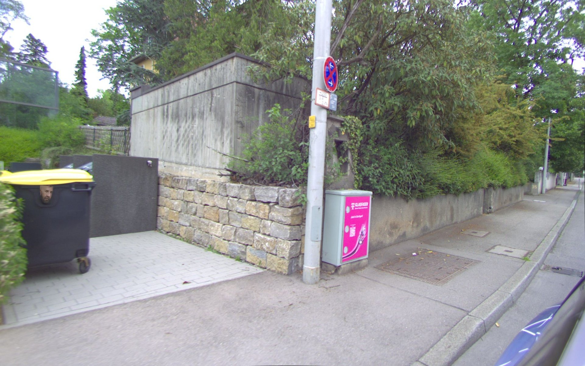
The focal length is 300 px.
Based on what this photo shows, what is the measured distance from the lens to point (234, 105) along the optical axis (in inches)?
224

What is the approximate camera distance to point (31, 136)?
16.3 m

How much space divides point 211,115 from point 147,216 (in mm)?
2742

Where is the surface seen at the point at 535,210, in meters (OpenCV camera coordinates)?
(9.33, 1.12, 11.45)

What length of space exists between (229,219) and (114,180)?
3020mm

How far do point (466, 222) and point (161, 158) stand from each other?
8.31 m

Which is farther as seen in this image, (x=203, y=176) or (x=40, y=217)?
(x=203, y=176)

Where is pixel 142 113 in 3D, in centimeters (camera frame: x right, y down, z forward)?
(-433, -187, 894)

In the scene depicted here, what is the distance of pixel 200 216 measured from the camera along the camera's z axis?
5745mm

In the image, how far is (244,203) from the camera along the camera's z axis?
4815 millimetres

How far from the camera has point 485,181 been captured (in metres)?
9.70

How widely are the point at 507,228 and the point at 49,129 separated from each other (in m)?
19.2

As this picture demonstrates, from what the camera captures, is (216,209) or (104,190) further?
(104,190)

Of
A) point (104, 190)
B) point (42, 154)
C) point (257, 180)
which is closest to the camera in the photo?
point (257, 180)

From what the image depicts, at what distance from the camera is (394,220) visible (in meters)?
5.75

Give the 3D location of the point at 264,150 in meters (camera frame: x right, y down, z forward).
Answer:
(-0.37, -0.43, 4.77)

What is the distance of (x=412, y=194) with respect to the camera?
610 centimetres

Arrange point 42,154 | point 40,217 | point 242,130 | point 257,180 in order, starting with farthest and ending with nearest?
point 42,154 > point 242,130 > point 257,180 > point 40,217

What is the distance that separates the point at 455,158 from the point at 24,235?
851 cm

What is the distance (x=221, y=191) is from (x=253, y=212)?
38.4 inches

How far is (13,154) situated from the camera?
14.7 meters

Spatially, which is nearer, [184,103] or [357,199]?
[357,199]

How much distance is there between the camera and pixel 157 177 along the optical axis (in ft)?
23.4
